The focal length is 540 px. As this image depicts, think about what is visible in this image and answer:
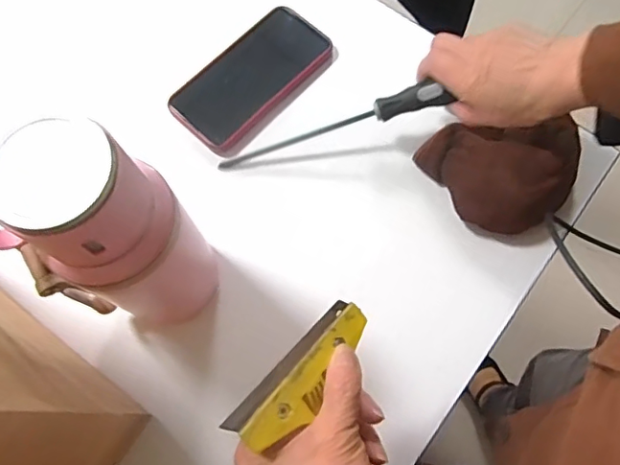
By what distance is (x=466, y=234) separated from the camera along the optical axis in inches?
18.39

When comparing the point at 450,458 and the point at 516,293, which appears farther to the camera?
the point at 450,458

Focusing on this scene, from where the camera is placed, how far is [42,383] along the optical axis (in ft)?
0.98

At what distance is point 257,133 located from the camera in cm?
49.9

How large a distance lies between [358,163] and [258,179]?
9.3 centimetres

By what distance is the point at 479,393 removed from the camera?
1109mm

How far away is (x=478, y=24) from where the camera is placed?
66.26 inches

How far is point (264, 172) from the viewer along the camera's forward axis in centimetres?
49.3

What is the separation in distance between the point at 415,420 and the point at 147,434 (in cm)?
21.1

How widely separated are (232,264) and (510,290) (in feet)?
0.78

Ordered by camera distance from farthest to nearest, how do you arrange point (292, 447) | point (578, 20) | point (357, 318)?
point (578, 20), point (357, 318), point (292, 447)

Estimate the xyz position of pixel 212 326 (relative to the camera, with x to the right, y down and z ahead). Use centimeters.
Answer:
(-8.1, 7.8, 45.5)

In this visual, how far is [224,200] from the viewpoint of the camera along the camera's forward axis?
0.49m

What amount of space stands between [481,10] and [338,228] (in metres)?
1.48

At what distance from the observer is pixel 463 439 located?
3.614ft

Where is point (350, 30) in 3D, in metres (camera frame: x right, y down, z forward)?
(0.040, -0.200, 0.525)

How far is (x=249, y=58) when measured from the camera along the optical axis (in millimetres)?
520

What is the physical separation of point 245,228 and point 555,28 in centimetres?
160.4

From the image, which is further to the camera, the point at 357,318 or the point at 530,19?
the point at 530,19

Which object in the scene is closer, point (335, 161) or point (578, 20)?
point (335, 161)

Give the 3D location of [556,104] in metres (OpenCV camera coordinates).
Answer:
(0.182, -0.094, 0.387)

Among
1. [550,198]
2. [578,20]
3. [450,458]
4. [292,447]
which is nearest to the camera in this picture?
[292,447]

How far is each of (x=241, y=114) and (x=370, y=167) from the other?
0.13 metres
